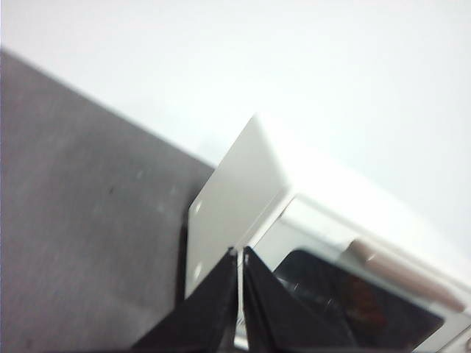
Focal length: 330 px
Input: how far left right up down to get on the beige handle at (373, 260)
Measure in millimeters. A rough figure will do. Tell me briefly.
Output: Shift it 109 mm to the right and 90 mm down.
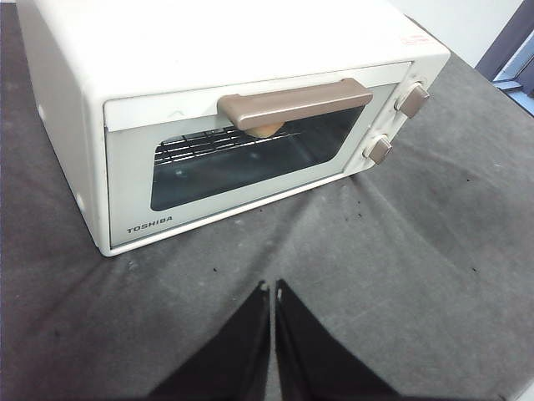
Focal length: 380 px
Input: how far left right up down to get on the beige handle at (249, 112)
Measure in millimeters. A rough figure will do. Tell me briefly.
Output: Shift it 16 mm to the left and 38 mm up.
